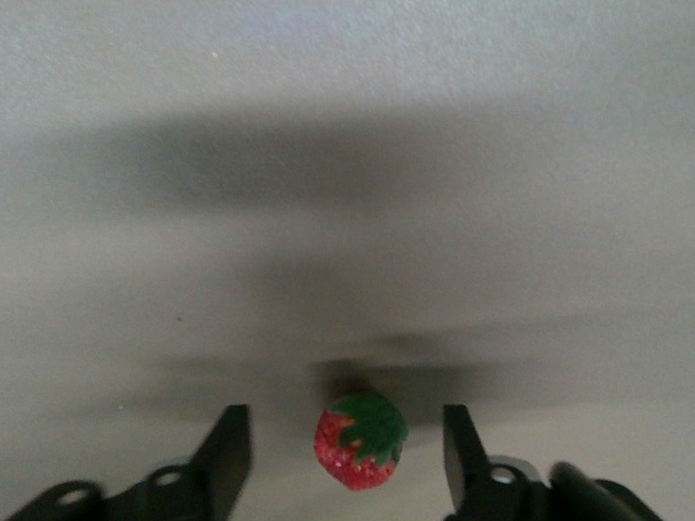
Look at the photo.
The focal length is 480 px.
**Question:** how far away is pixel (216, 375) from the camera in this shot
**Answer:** The camera is 17.7 centimeters from pixel (216, 375).

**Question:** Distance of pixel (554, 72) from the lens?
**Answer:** 13.3 centimeters from the camera.

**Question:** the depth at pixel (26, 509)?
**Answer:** Approximately 10.5 centimeters.

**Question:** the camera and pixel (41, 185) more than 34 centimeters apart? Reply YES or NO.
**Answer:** NO

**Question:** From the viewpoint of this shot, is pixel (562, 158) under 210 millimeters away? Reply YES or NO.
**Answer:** YES

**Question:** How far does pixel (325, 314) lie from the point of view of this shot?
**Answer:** Roughly 16.6 centimeters from the viewpoint.

